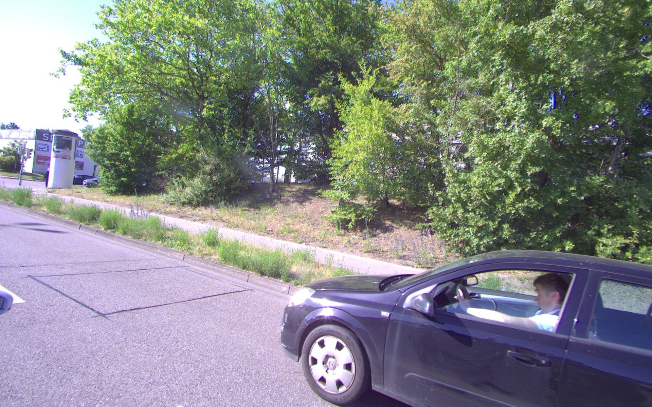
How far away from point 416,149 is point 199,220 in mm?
9065

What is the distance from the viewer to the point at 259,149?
2018cm

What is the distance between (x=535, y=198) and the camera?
27.6 ft

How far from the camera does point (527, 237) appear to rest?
27.7 ft

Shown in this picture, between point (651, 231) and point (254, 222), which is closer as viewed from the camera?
point (651, 231)

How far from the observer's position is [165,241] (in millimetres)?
8493

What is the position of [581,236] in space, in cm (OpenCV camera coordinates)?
(657, 60, 868)

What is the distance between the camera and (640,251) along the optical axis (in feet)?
25.7

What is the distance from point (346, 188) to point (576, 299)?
10587mm

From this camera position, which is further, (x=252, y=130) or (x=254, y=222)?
(x=252, y=130)

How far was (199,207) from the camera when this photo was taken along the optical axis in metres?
16.0

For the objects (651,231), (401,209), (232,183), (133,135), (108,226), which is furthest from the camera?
(133,135)

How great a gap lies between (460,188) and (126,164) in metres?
18.1

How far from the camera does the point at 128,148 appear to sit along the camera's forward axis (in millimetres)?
18012

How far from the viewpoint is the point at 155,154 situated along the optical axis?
19.5m

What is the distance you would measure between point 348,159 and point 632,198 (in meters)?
7.58

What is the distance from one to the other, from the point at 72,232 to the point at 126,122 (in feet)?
36.5

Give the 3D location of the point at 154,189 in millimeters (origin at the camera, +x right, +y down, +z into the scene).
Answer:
(-10225, -1326, 19732)

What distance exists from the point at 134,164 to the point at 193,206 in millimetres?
5204

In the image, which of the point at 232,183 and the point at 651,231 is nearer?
the point at 651,231

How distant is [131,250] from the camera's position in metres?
8.19

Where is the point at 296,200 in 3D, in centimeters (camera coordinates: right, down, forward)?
(-143, -55, 1554)

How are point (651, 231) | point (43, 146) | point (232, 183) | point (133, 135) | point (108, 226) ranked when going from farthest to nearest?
point (43, 146) → point (133, 135) → point (232, 183) → point (108, 226) → point (651, 231)
